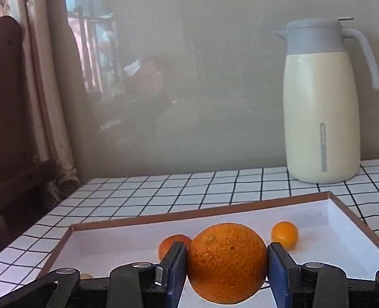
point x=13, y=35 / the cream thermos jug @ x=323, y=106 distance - 659mm
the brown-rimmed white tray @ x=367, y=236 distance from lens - 304mm
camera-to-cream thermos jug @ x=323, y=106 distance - 515mm
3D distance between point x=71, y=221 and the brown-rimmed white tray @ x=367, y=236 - 454mm
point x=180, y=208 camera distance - 550mm
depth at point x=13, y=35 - 673mm
